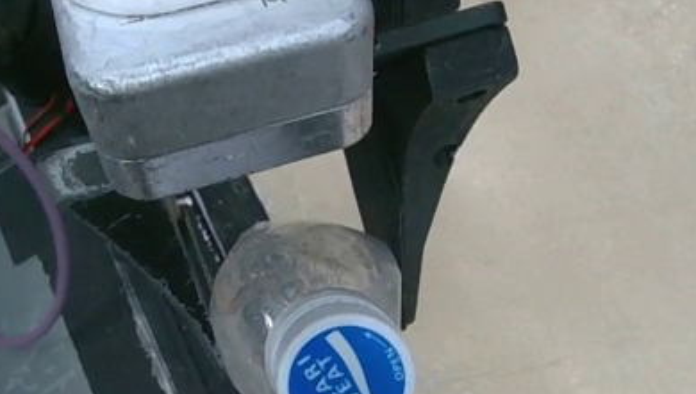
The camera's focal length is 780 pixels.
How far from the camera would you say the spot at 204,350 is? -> about 18.3in
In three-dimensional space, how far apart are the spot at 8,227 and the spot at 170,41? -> about 18.2in
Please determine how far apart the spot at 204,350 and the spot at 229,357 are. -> about 10.3in
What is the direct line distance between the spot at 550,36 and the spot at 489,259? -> about 5.4in
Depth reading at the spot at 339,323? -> about 6.3in
